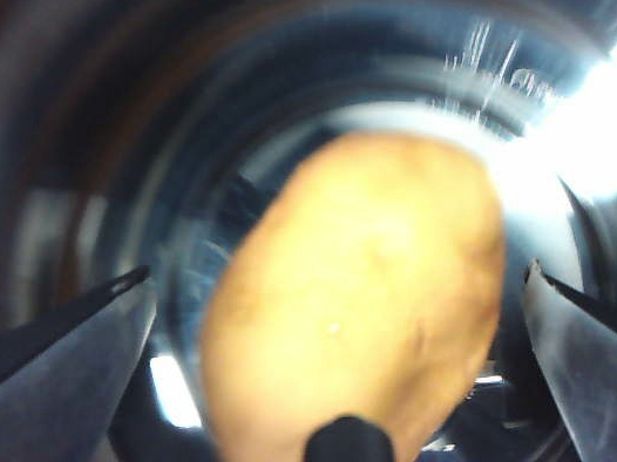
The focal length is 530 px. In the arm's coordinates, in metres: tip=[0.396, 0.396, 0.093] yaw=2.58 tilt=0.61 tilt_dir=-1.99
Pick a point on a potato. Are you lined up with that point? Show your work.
Potato: at (354, 292)
Spot straight below the gripper: (339, 280)
Offset right in the picture: about 0.006 m
Offset up in the picture: about -0.003 m
Picture right, in the arm's axes = (cos(yaw), sin(yaw)) = (cos(2.58), sin(2.58)) = (-0.846, 0.533)
Picture up, in the arm's axes = (-sin(yaw), cos(yaw)) = (-0.533, -0.846)
Move = offset right * picture right + offset up * picture up = 0.006 * (-0.846, 0.533) + (-0.003) * (-0.533, -0.846) = (-0.003, 0.006) m
Goal = tip + move = (0.396, 0.396) + (-0.003, 0.006) = (0.393, 0.402) m
Length of the move = sqrt((-0.003)^2 + 0.006^2) = 0.007 m
Lined up (within 0.02 m)? 0.007 < 0.02, so yes
